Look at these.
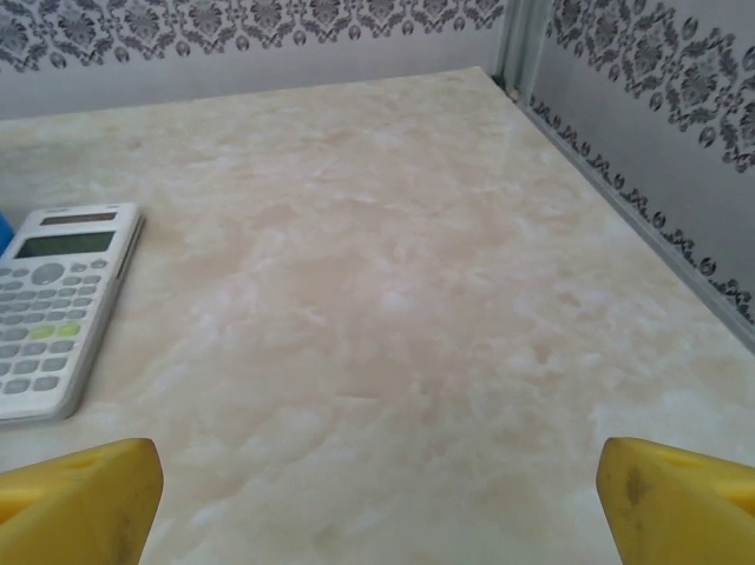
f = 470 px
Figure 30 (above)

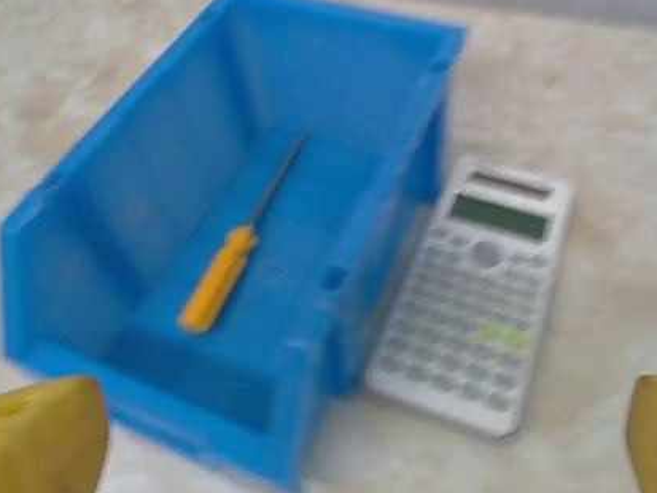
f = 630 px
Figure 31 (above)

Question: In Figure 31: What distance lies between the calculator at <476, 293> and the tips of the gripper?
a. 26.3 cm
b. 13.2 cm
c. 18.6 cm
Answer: a

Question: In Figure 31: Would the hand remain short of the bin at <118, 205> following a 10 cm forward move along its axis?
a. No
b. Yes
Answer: b

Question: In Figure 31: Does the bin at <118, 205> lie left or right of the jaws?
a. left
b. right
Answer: a

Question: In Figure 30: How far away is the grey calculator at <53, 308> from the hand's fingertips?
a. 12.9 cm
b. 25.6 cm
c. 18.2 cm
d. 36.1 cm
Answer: b

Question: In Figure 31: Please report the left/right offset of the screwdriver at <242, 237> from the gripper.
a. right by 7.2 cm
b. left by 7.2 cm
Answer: b

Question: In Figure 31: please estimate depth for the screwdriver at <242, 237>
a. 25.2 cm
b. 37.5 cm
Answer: b

